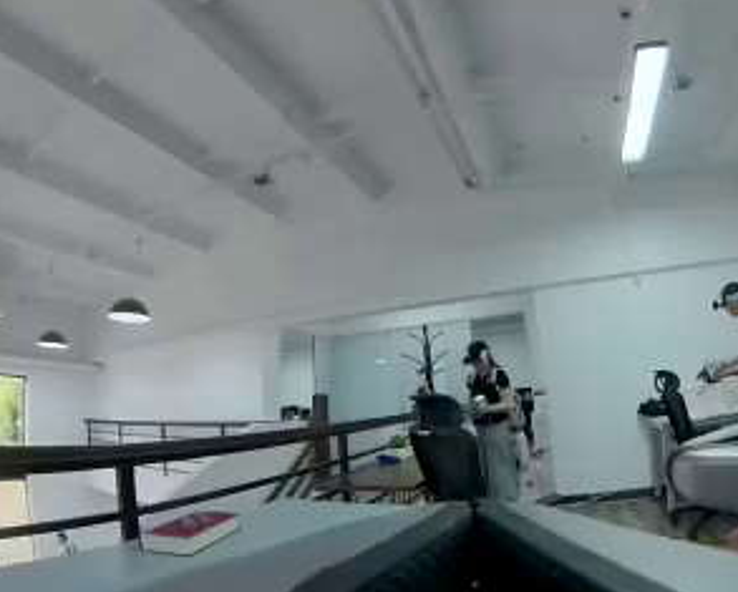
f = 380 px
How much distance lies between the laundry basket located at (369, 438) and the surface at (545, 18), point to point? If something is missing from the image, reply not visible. not visible
